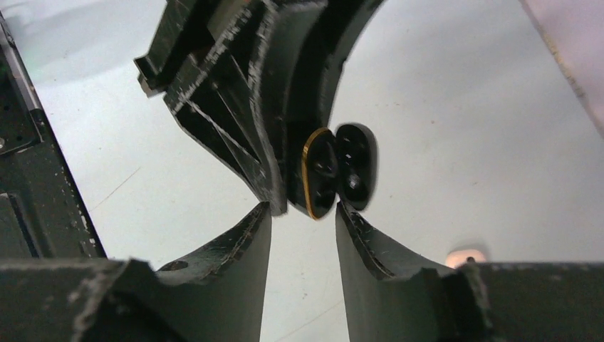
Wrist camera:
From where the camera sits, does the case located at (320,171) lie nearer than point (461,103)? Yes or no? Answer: Yes.
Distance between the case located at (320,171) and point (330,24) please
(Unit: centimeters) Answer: 6.5 cm.
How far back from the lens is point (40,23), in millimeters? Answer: 383 mm.
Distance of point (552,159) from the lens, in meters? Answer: 0.455 m.
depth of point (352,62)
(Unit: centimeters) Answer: 43.5 cm.
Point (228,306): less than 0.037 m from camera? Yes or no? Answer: No.
